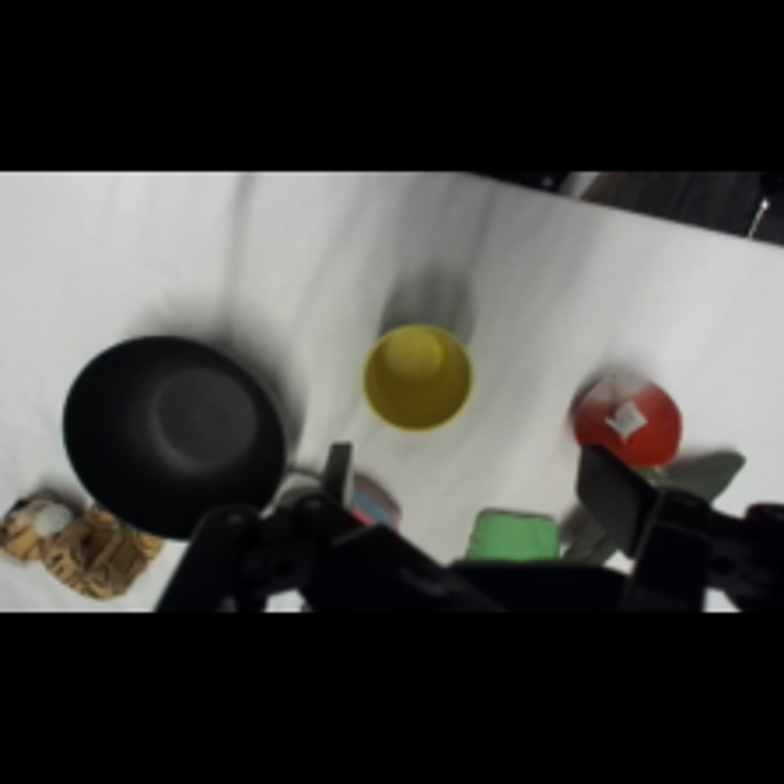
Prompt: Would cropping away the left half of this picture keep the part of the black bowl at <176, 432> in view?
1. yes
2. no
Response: 2

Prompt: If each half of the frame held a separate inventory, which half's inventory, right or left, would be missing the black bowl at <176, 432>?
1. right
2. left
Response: 1

